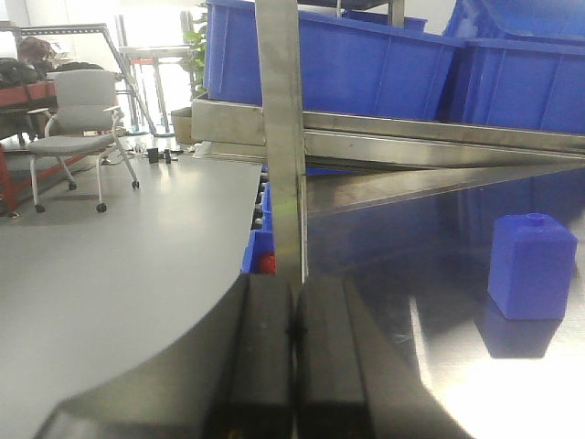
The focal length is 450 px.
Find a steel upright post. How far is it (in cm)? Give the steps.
Pixel: (279, 137)
Endpoints: (265, 146), (303, 144)
Size in the image = √((303 − 265)² + (146 − 144)²) = 38 px
Real size ≈ 6.2 cm
Depth = focal length × real size / size in the image = 450 × 6.2 / 38 = 73.4 cm
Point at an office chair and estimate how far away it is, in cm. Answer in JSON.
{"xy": [83, 120], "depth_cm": 308.4}
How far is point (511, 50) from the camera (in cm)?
76.7
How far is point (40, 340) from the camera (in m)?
1.553
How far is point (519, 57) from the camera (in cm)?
77.1
